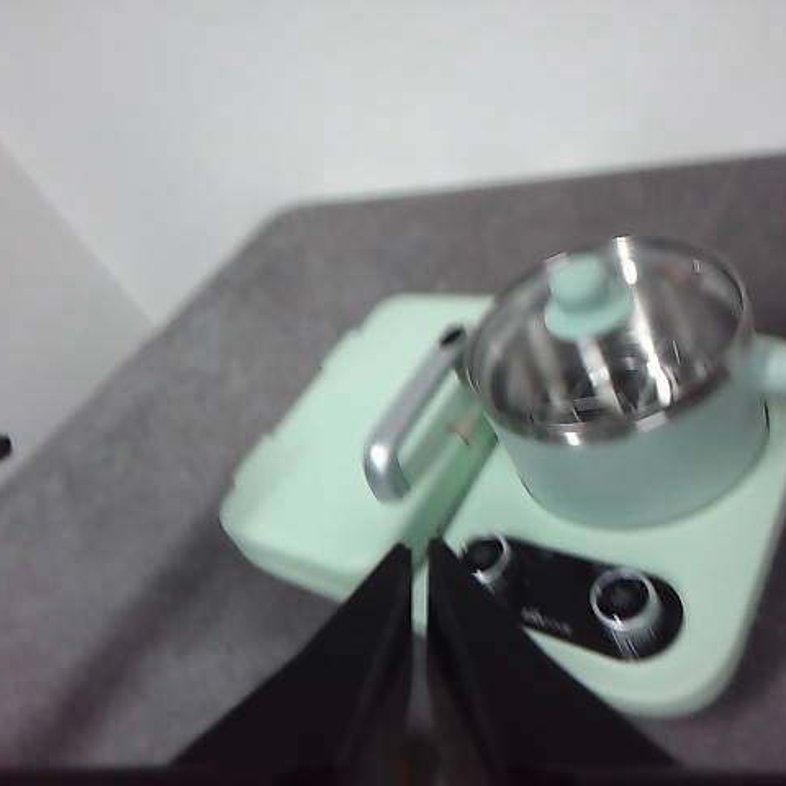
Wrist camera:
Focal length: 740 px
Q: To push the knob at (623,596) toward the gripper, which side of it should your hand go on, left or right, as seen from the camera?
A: right
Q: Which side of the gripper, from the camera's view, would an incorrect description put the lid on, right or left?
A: left
